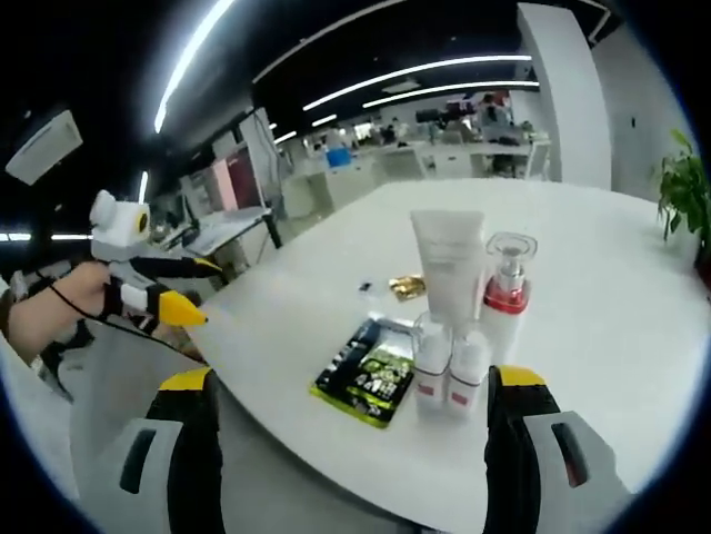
Say which is nearer to the lens: the spot at (342, 120) or the tall white tube near (448, 267).
The tall white tube near (448, 267)
Please report the distance between the lens and the spot at (434, 81). Answer in inches.
123.9 inches
Determine whether the spot at (387, 338) is positioned at a distance of less than 9.5 inches from the camera. Yes or no?
No
What's the camera depth reading for the spot at (291, 414)? Answer in inches.
9.6 inches
What's the length of the vector from the tall white tube near (448, 267) to the spot at (387, 338)? Answer in inches.
6.7 inches
Please tell me the depth of the spot at (249, 106) as seen from the camera. Answer in inches.
17.9 inches
What depth does the camera see the spot at (536, 382) at? Answer in inches.
2.6 inches
